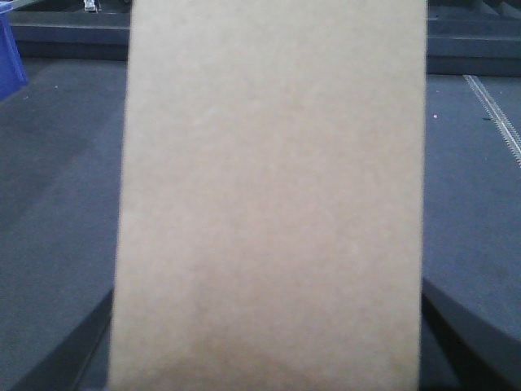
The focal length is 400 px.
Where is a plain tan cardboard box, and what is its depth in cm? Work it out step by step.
Position in the image: (273, 163)
Edges: (121, 192), (422, 198)
Apparent size = √((422 - 121)² + (198 - 192)²) = 301 px
Physical size ≈ 5.9 cm
Depth = focal length × physical size / apparent size = 400 × 5.9 / 301 = 7.8 cm
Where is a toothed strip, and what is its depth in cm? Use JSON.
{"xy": [498, 114], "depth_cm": 79.6}
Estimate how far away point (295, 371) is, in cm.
7.6
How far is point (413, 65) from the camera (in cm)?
7.9
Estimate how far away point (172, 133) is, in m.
0.079
